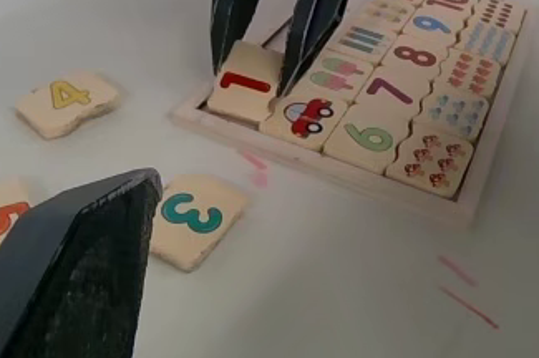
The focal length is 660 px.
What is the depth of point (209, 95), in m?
0.280
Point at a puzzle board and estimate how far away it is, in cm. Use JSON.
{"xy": [455, 211], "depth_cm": 24.4}
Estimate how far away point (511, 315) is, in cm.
21.1
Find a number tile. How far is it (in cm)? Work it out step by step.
Location: (60, 105)
Edges: (28, 123), (109, 81)
Apparent span = sqrt((109 - 28)^2 + (123 - 81)^2) = 91 px
Real span ≈ 3.7 cm
Distance = focal length * real span / apparent span = 660 * 3.7 / 91 = 26.8 cm
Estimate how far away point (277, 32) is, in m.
0.330
